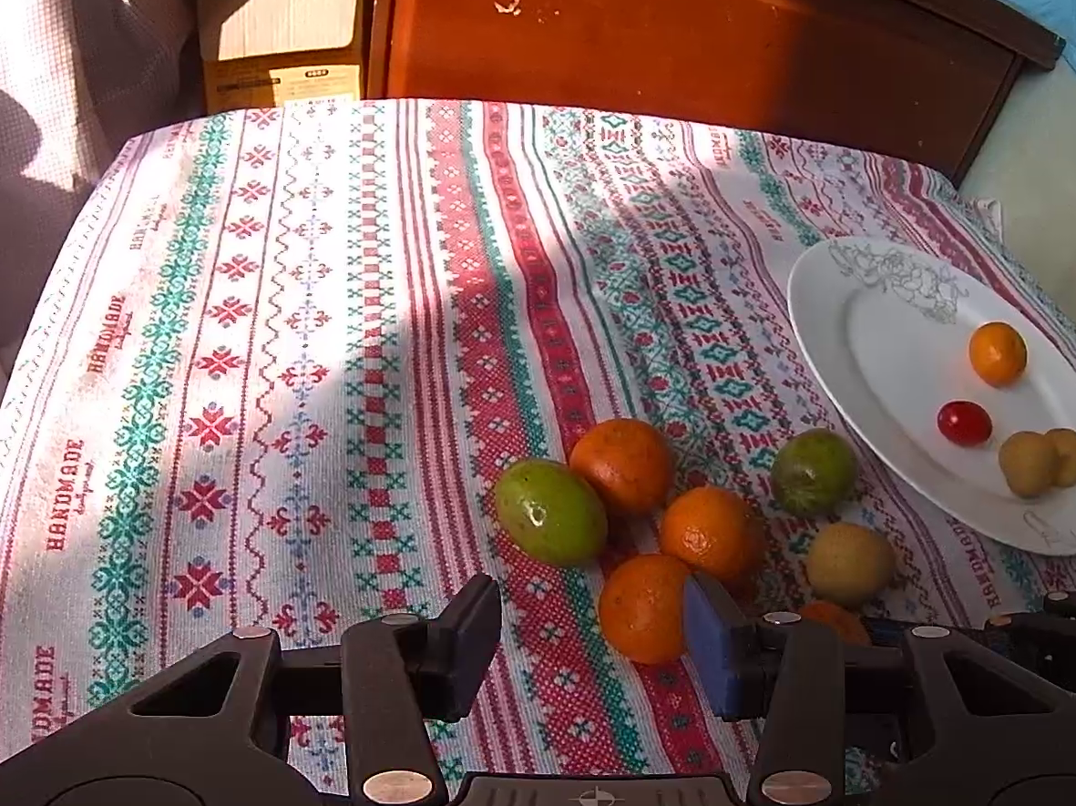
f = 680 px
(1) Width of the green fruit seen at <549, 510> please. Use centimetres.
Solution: 3.5 centimetres
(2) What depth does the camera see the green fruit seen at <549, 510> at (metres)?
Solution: 0.184 metres
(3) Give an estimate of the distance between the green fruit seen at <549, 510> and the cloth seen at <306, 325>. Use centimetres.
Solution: 12.2 centimetres
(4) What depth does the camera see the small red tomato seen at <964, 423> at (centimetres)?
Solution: 26.0 centimetres
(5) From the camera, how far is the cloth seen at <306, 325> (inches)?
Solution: 9.2 inches
